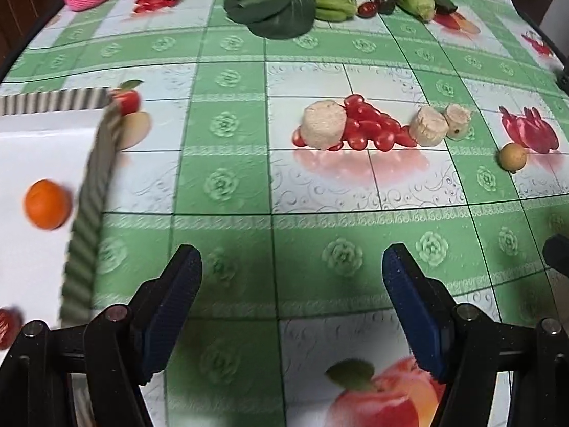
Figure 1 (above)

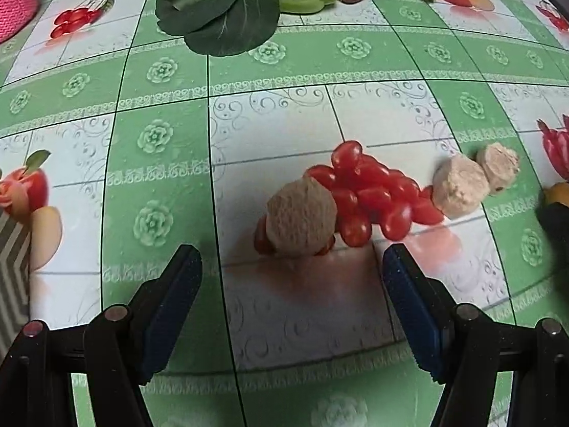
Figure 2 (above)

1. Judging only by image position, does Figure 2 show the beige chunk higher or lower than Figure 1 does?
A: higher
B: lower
B
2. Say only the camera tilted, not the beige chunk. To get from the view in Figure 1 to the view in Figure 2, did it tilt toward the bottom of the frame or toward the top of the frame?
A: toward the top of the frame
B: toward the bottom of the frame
A
